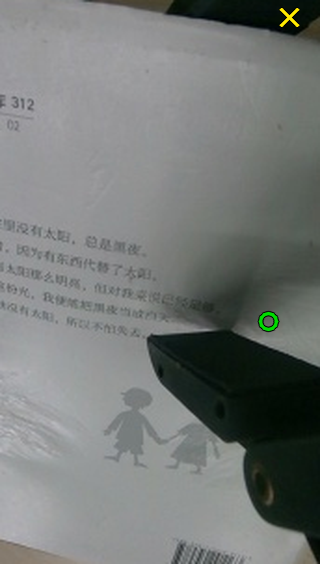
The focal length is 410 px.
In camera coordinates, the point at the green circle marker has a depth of 9.3 centimetres.
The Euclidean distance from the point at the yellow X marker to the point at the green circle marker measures 6.1 centimetres.
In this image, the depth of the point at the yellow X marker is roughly 6.7 centimetres.
